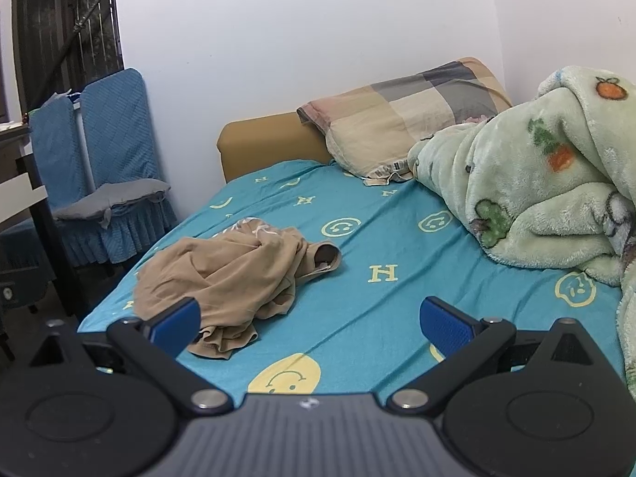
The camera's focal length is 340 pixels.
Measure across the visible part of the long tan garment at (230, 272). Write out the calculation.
Real size: about 12.3 cm
Endpoints: (202, 238), (267, 317)
Apparent size = sqrt((267 - 202)^2 + (317 - 238)^2) = 102 px
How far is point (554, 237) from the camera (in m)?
0.37
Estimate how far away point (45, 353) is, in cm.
6.5
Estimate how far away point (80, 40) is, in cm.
126.5
